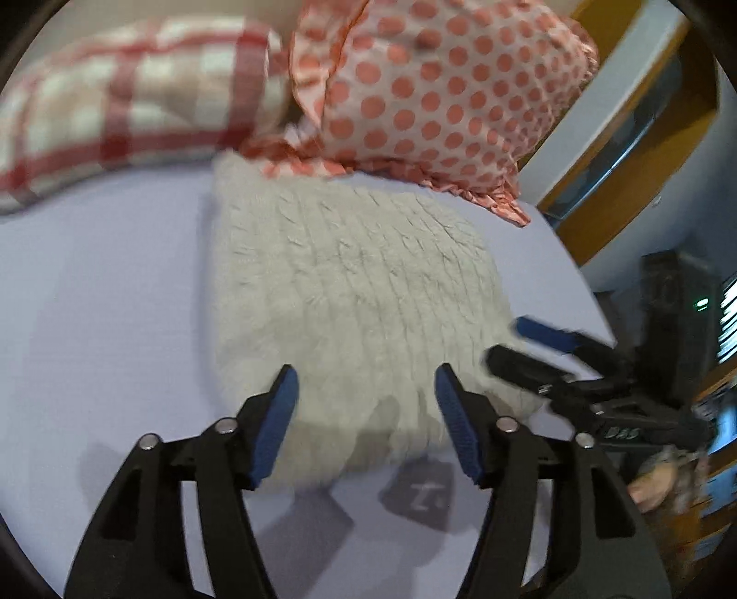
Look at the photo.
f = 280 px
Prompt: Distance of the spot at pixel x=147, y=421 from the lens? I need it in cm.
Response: It's about 12.7 centimeters away.

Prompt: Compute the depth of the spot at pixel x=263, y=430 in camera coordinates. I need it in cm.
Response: Approximately 7.7 centimeters.

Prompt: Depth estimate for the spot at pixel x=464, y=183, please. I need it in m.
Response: Depth: 0.426 meters.

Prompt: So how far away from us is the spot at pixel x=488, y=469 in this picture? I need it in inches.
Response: I'd say 2.5 inches.

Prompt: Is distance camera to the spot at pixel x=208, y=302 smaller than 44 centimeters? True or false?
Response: true

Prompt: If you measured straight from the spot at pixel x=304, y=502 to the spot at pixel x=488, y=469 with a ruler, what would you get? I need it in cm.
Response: 13.2 centimeters or so.

